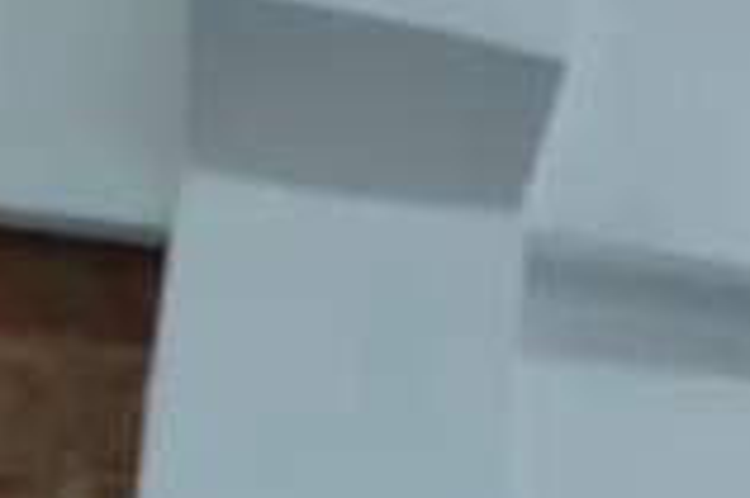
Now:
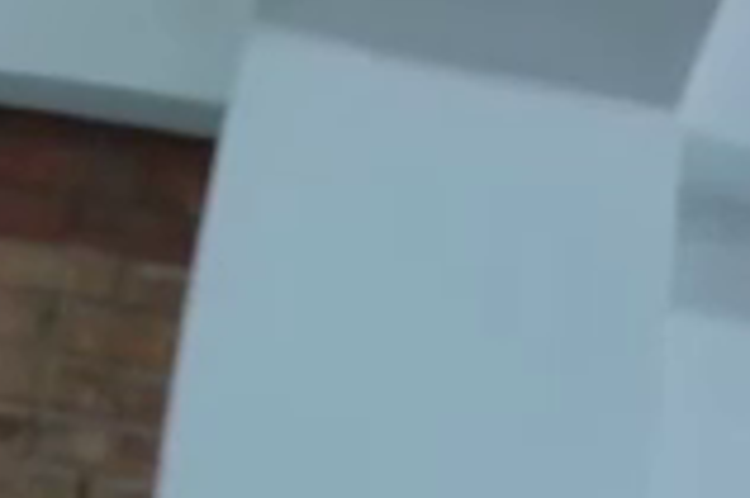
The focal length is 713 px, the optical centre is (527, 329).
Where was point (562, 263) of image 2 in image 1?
[432, 340]
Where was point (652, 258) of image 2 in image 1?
[504, 331]
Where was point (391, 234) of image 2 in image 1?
[301, 327]
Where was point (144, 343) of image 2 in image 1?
[115, 412]
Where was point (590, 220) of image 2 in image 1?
[454, 305]
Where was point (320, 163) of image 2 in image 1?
[245, 275]
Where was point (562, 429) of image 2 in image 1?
[438, 465]
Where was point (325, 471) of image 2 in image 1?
out of view
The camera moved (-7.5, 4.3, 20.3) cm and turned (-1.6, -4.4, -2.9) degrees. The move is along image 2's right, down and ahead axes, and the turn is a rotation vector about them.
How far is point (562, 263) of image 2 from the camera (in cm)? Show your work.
In image 1: (432, 340)
Lens distortion: small
With the camera's turn undone = (432, 340) rotated by (1.6, 4.4, 2.9) degrees = (487, 317)
Shift in x = 487 - 562 = -75 px
Pixels from centre = 487 - 527 = -40 px
Depth = (focal length * move right - pixels from centre * move ahead) / shift = (713 * (-7.5) - (-40) * 20.3) / (-75) = (-5347.5 - (-812)) / (-75) = -4535.5 / (-75) = 60.5 cm
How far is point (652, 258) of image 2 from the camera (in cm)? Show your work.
In image 1: (504, 331)
Lens distortion: small
With the camera's turn undone = (504, 331) rotated by (1.6, 4.4, 2.9) degrees = (559, 311)
Shift in x = 559 - 652 = -93 px
Pixels from centre = 559 - 527 = 32 px
Depth = (focal length * move right - pixels from centre * move ahead) / shift = (713 * (-7.5) - 32 * 20.3) / (-93) = (-5347.5 - 649.6) / (-93) = -5997.1 / (-93) = 64.5 cm
